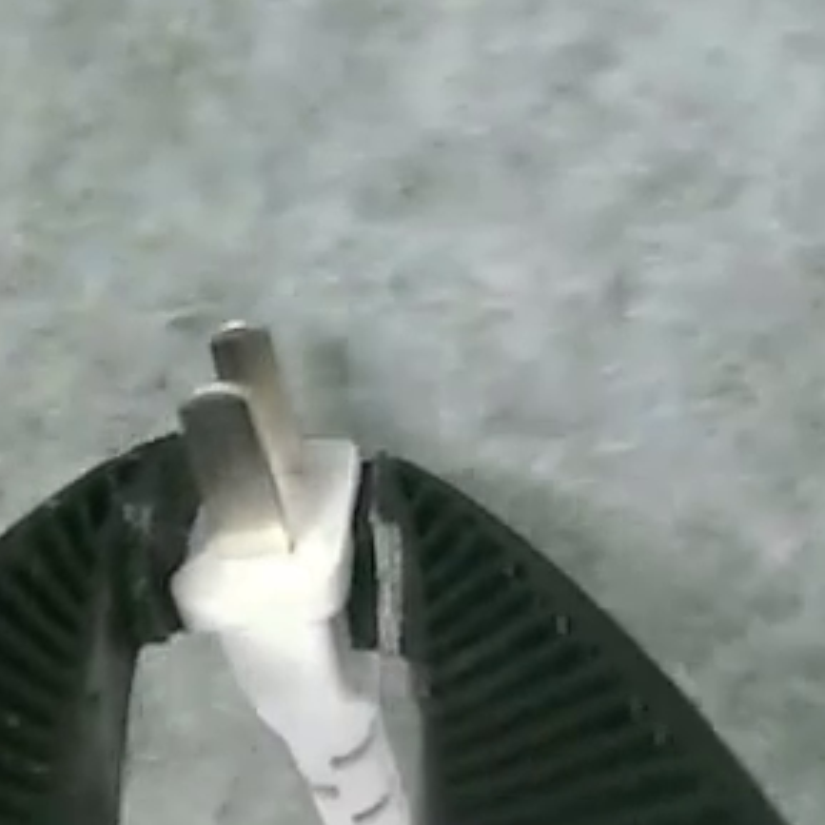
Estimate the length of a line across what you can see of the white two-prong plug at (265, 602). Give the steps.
Real span ≈ 1.5 cm
Edges: (181, 614), (350, 591)
Apparent span = √((350 − 181)² + (614 − 591)²) = 171 px
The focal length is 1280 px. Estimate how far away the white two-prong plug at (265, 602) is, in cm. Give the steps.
Distance = focal length × real span ÷ apparent span = 1280 × 1.5 ÷ 171 = 11.2 cm
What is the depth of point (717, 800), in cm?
8.2
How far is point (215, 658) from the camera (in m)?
0.153
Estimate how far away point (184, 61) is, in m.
0.125
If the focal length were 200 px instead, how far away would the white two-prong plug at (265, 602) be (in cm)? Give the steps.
Distance = focal length × real span ÷ apparent span = 200 × 1.5 ÷ 171 = 1.8 cm
